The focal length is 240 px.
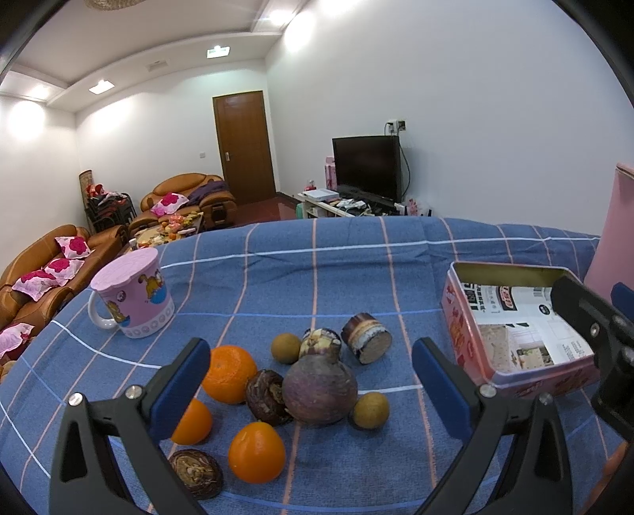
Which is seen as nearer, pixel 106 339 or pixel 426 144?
pixel 106 339

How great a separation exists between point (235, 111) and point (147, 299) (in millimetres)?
4366

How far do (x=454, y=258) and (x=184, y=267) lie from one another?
1.222 ft

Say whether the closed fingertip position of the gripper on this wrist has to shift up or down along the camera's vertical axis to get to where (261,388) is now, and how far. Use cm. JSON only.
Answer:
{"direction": "down", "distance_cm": 4.3}

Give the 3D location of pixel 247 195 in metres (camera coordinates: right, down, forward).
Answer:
(-1.137, -1.353, 4.143)

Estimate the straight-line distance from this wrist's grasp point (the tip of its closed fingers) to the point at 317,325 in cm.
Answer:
10.9

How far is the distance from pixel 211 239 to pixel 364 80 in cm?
192.8

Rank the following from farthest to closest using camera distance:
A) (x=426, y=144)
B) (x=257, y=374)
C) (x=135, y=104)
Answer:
(x=135, y=104) → (x=426, y=144) → (x=257, y=374)

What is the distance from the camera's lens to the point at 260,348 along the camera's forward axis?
216 millimetres

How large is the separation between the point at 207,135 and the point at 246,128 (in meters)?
0.687

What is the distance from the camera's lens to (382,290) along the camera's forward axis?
0.265 m

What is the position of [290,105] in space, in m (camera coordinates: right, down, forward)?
(-0.276, -2.308, 2.827)

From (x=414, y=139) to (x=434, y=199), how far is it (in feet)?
1.372

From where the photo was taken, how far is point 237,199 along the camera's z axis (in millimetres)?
4087

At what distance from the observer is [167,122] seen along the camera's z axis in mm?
2973

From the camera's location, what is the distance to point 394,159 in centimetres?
134.0

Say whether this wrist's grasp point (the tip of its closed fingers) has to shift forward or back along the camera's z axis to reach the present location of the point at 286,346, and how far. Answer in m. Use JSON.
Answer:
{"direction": "forward", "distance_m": 0.062}

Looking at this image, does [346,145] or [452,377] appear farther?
[346,145]

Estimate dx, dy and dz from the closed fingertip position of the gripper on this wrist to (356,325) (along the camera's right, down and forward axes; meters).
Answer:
(0.038, 0.010, 0.061)

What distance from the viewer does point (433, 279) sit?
0.259 metres

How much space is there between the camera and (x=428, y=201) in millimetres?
1369

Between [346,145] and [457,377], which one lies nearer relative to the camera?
[457,377]

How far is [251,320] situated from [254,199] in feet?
14.173

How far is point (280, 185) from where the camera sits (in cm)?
425.8

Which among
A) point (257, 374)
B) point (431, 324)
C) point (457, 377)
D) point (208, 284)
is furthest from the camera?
point (208, 284)

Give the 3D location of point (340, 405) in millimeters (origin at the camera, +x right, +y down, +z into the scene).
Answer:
(18, 82, 130)

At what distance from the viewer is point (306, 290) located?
0.281m
